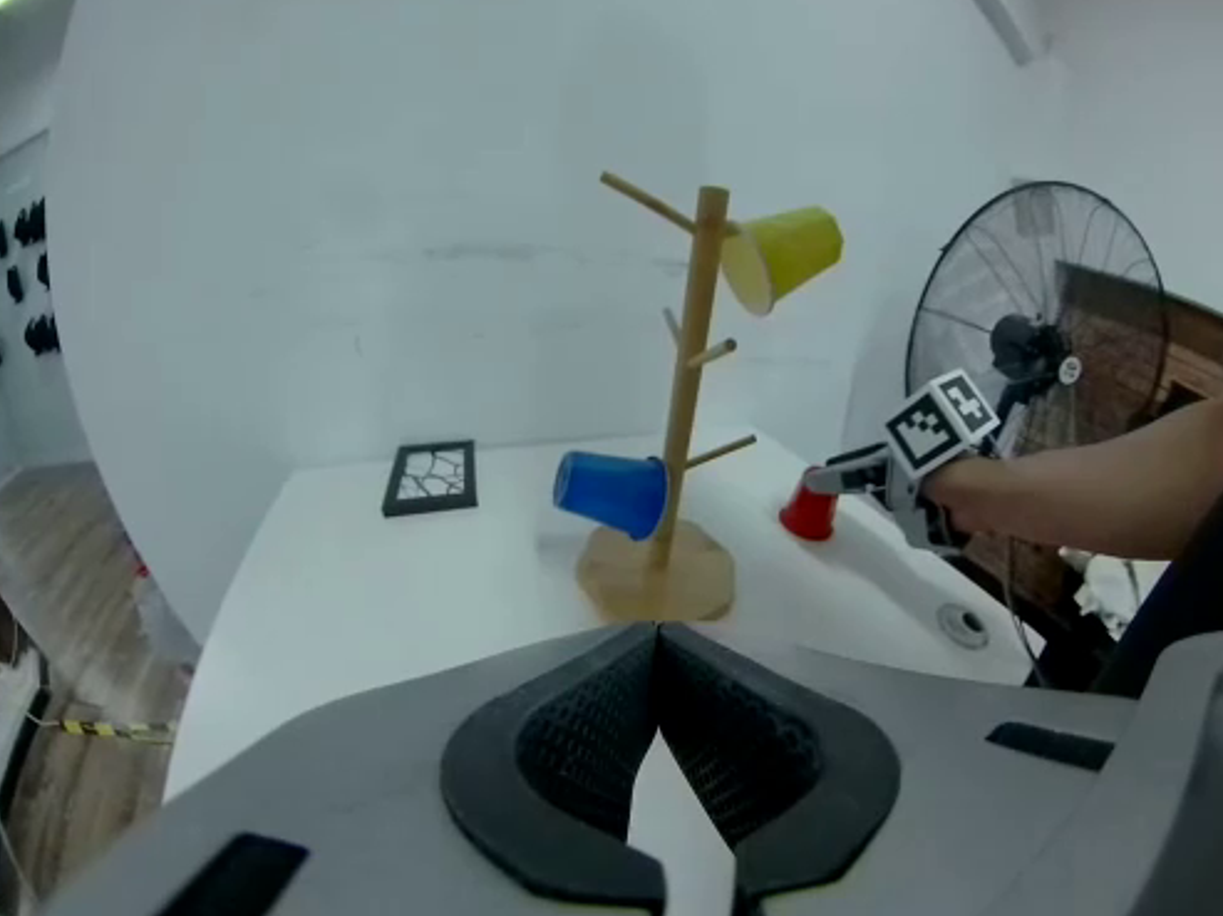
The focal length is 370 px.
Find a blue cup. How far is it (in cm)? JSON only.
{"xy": [618, 492], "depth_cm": 28.6}
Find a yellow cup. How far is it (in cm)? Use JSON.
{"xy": [772, 254], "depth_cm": 22.6}
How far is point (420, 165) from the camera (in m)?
0.355
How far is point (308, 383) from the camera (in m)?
0.401
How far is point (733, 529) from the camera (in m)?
0.452
